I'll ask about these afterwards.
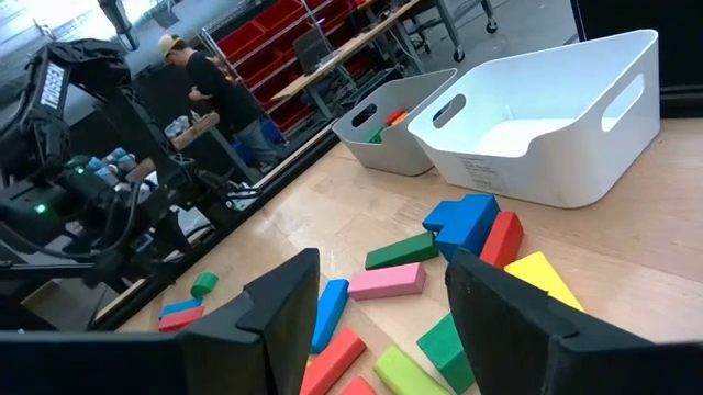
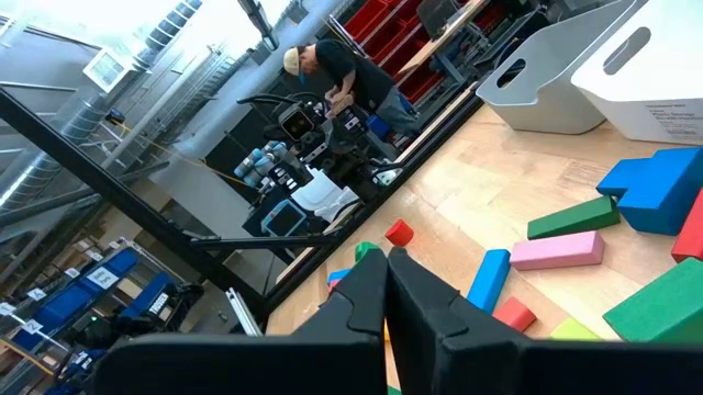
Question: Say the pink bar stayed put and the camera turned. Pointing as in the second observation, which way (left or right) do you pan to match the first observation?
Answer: right

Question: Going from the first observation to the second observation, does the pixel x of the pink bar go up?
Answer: yes

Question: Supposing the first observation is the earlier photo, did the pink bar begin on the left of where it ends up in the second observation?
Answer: yes

